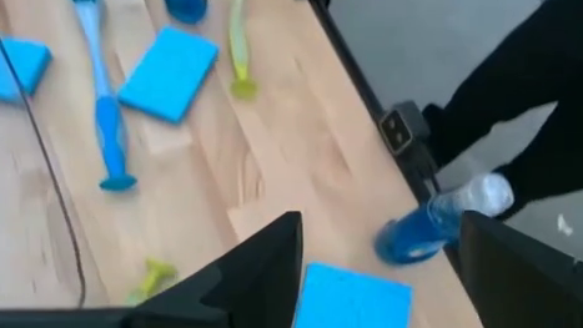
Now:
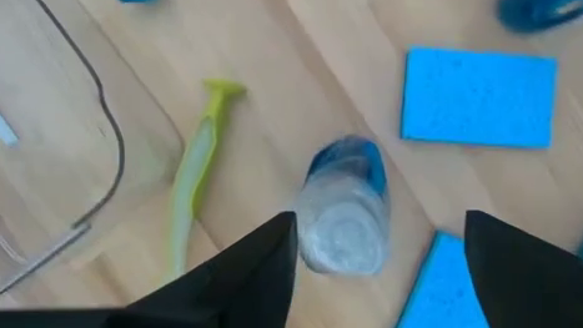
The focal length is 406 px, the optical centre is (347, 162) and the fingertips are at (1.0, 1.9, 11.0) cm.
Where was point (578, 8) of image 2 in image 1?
[425, 253]
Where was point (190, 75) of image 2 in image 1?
[135, 252]
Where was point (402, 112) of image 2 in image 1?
[298, 311]
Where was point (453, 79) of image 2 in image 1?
[339, 291]
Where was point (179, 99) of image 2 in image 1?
[118, 269]
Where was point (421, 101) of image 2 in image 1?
[313, 304]
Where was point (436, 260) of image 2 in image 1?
out of view
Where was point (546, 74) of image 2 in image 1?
[403, 297]
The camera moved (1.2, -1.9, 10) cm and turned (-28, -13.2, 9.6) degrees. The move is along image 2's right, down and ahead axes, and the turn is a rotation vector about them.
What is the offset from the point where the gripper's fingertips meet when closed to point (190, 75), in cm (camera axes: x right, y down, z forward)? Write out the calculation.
In image 1: (135, 252)
Lens distortion: small
Without the rotation = (135, 252) rotated by (28, 13.2, -9.6) degrees = (244, 75)
Shift in x = 244 − 190 = 54 px
Pixels from centre = 244 − 347 = -103 px
Depth = (focal length × move right − pixels from centre × move ahead) / shift = (406 × 1.2 − (-103) × 10) / 54 = (487.2 − (-1030)) / 54 = 1517.2 / 54 = 28.1 cm
Right of the camera ≈ -11.0 cm
Down from the camera ≈ -6.1 cm
Offset = (right, down, depth) − fingertips = (-11.0, -6.1, 28.1) − (1.0, 1.9, 11.0) = (-12.0, -8.0, 17.1) cm
Is that point where the fingertips would close? no
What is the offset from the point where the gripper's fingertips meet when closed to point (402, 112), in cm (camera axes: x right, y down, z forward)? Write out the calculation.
In image 1: (298, 311)
Lens distortion: small
Without the rotation = (298, 311) rotated by (28, 13.2, -9.6) degrees = (401, 104)
Shift in y = 104 − 112 = -8 px, too small to triangulate
Depth by eye ≈ 28.3 cm
Right of the camera = (x − centre x) × depth / focal length = (402 − 347) × 28.3 / 406 = 3.8 cm
Down from the camera = (y − centre y) × depth / focal length = (112 − 162) × 28.3 / 406 = -3.5 cm
Offset = (right, down, depth) − fingertips = (3.8, -3.5, 28.3) − (1.0, 1.9, 11.0) = (2.8, -5.4, 17.3) cm
Is that point where the fingertips would close? no
